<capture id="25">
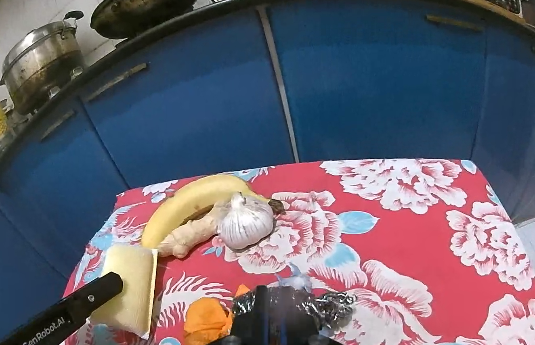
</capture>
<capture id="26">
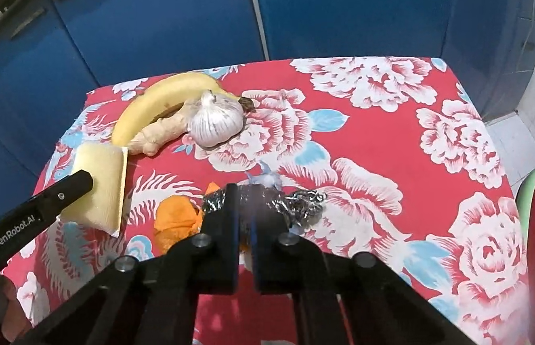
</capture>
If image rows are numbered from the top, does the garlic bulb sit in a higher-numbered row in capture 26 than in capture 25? no
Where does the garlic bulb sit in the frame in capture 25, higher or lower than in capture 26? lower
